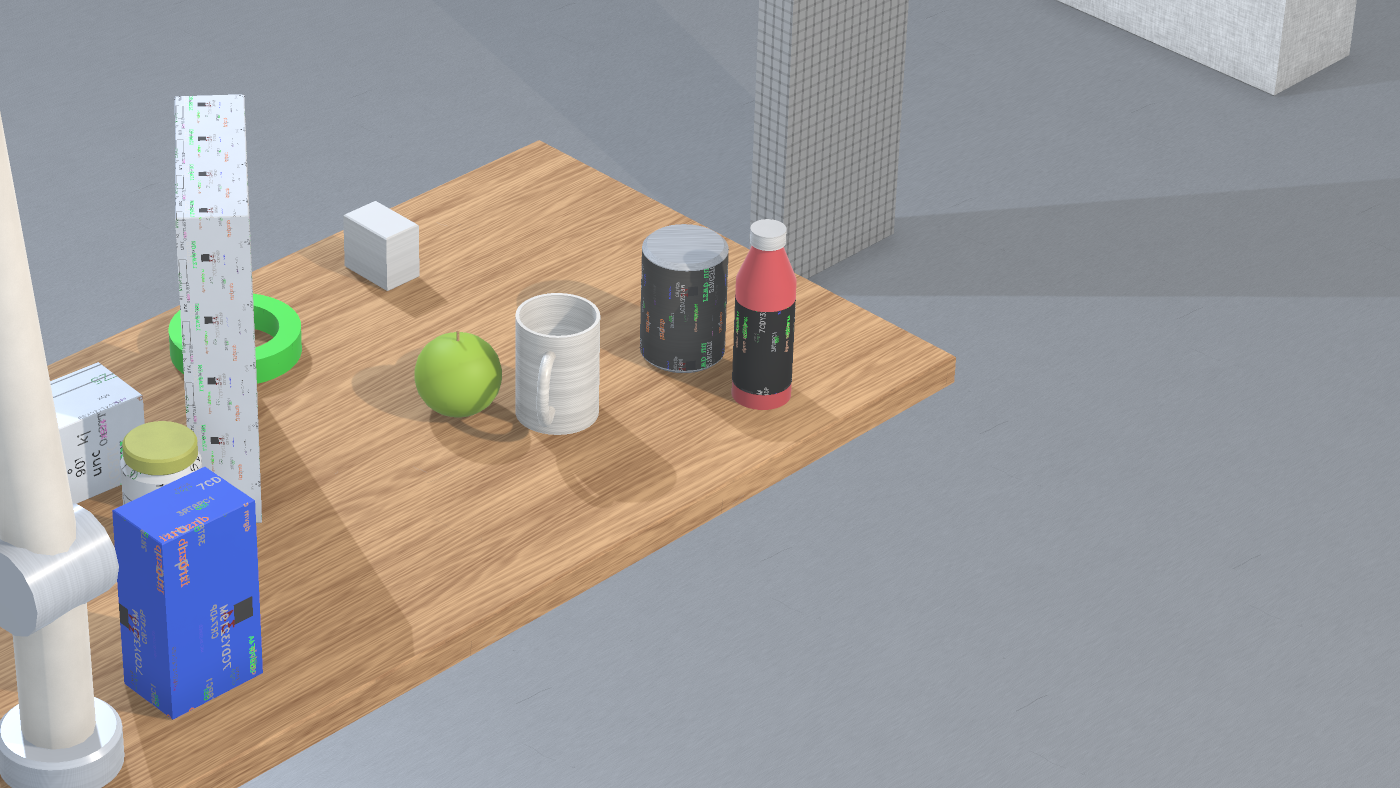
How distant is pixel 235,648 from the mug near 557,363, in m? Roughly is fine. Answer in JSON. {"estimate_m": 0.4}
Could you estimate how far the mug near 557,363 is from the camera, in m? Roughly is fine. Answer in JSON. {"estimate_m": 3.1}
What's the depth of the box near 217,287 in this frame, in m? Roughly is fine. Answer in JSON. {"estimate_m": 2.9}
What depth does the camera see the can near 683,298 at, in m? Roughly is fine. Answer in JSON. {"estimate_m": 3.2}
